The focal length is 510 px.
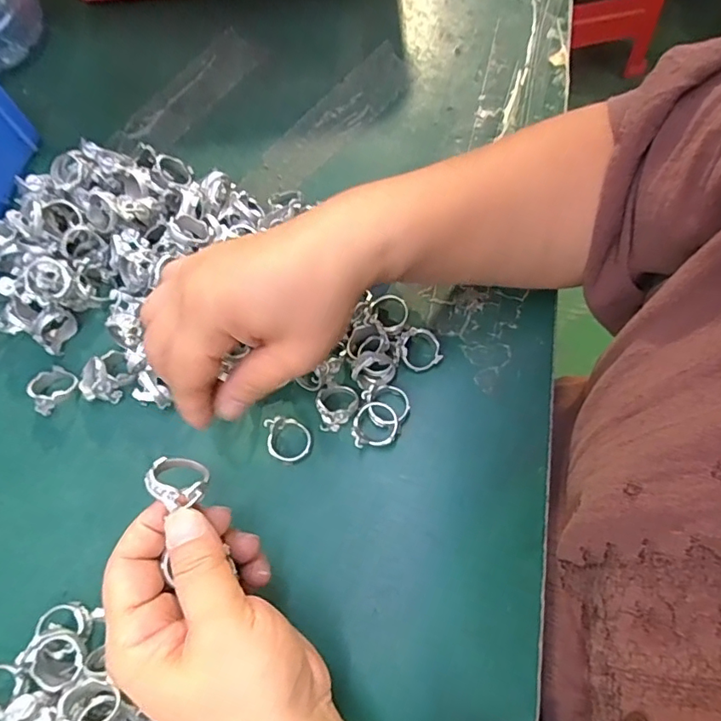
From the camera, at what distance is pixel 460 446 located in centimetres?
29.5

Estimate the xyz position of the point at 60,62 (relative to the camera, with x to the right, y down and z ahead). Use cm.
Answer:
(-23.2, -23.1, 44.2)

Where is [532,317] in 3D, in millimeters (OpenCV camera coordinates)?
(113, -26, 324)

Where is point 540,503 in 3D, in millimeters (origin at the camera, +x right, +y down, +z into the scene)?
(104, 83, 277)

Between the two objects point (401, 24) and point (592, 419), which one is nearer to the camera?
point (592, 419)

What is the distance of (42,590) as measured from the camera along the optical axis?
28.7 cm

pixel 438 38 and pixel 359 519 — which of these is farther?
pixel 438 38

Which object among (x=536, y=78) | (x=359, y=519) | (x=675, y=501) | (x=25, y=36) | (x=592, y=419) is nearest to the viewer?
(x=675, y=501)

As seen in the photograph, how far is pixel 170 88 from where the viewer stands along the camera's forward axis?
41.9cm

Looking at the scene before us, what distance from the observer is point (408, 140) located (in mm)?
387

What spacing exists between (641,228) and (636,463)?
12.7cm

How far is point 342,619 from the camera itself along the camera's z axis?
260 mm

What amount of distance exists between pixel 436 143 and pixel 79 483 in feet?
1.086

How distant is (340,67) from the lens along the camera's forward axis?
1.378 ft

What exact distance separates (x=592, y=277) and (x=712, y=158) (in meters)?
0.083

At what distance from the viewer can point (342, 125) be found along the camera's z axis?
0.395 metres

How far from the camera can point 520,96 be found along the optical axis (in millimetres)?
393

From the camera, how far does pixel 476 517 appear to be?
0.913 ft

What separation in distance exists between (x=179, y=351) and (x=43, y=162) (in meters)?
0.277

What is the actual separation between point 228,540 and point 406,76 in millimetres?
361

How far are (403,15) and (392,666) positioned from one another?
47.4 cm

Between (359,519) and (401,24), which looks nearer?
(359,519)

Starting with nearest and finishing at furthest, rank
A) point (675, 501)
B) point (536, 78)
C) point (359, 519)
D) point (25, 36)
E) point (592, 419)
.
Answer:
1. point (675, 501)
2. point (592, 419)
3. point (359, 519)
4. point (536, 78)
5. point (25, 36)
